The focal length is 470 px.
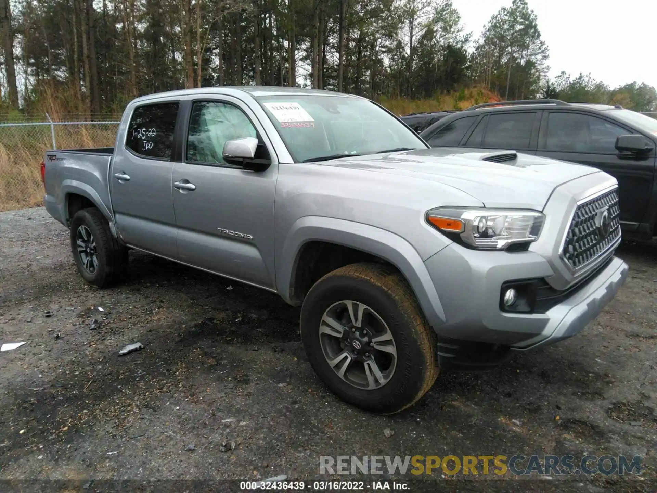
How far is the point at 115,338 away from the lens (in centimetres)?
375

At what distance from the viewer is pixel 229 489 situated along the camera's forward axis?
85.6 inches

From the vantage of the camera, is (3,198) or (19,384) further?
(3,198)

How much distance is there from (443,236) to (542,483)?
1.23m

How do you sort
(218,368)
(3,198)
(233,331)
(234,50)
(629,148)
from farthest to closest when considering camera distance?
1. (234,50)
2. (3,198)
3. (629,148)
4. (233,331)
5. (218,368)

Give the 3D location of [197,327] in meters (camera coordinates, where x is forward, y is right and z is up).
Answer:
(3.91, -1.08, -0.67)

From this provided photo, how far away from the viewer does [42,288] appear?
4.93 meters

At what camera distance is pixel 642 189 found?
5.14 meters

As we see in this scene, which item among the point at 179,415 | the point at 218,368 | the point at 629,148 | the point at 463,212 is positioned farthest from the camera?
the point at 629,148

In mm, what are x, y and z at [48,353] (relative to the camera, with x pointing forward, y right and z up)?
(3533, -2096, -799)

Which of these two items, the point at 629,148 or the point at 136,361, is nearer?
the point at 136,361

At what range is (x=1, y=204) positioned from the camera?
9734 millimetres

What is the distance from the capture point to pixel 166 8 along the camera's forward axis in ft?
69.6

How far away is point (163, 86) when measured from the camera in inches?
1265

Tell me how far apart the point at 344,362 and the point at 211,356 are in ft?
3.83

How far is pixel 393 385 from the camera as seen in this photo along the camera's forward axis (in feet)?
8.16

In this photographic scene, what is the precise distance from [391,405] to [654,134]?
470 cm

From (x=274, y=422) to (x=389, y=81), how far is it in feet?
145

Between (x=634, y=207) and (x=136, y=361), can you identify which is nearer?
(x=136, y=361)

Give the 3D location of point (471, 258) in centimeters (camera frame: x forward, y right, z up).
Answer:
(216, 65, -6)

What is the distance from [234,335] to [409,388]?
177 centimetres

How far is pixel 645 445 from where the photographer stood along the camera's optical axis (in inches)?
94.7

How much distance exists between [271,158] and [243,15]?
103 feet
